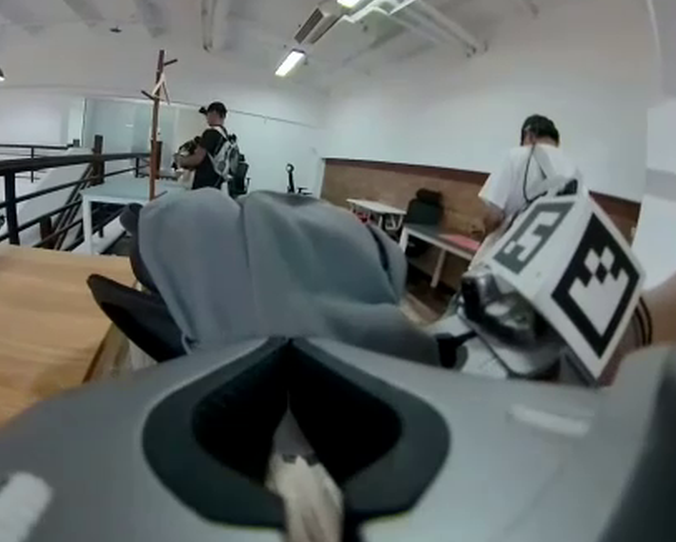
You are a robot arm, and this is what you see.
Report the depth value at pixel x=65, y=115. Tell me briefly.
2.71 metres from the camera.
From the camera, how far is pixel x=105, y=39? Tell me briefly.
Its depth is about 2.28 metres.
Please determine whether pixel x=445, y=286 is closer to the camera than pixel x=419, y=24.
No
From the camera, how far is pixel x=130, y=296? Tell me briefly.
0.30 metres or so.
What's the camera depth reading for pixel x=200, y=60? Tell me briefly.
About 3.54 metres from the camera.
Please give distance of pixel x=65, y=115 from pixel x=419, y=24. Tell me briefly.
The distance is about 6.88 metres.
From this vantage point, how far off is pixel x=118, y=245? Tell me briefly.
About 2.15 metres from the camera.
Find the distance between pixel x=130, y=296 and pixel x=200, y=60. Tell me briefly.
approx 6.02 metres
